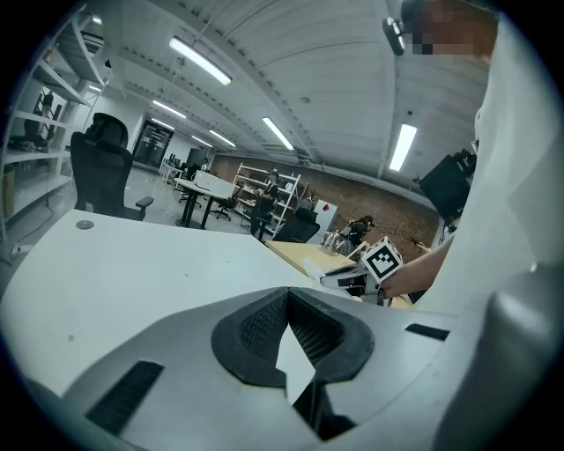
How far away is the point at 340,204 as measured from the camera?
11.966 feet

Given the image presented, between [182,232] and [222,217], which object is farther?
[222,217]

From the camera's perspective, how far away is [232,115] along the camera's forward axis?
10.153 ft

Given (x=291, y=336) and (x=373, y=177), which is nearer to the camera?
(x=291, y=336)

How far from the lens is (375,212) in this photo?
3.136m

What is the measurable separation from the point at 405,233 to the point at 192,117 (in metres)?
7.462

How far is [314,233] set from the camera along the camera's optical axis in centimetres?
168.3

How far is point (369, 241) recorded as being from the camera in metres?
3.114

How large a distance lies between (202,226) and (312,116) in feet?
10.155

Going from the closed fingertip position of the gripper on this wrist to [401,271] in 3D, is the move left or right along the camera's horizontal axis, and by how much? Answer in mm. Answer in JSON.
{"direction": "right", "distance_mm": 247}

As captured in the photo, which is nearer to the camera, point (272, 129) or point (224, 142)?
point (272, 129)

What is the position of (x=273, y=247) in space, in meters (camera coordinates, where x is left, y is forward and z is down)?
(0.066, 0.768, 0.139)

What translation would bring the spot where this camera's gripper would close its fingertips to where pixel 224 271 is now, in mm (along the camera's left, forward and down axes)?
(178, 235, 81)

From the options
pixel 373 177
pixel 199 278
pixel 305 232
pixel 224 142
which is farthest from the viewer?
pixel 224 142

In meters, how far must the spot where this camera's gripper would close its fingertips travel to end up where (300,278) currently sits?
0.423

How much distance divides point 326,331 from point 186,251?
16.45 inches

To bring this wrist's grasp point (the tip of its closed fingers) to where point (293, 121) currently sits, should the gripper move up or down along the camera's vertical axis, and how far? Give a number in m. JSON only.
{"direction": "up", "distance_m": 2.364}

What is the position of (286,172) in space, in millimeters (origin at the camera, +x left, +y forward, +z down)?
(-71, 4694, -1909)

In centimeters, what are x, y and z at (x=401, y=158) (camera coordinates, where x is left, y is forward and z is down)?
(-191.4, 164.7, -107.5)

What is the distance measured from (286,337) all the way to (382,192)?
4061 millimetres

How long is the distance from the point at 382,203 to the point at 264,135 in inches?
159.36

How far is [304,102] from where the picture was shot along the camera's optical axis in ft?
6.413

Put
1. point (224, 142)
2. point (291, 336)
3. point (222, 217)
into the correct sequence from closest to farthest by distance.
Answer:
point (291, 336) → point (222, 217) → point (224, 142)

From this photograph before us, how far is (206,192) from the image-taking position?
1834 mm

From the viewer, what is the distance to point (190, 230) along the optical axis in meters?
0.466

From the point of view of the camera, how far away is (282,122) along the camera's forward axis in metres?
2.824

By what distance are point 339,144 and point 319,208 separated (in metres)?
1.674
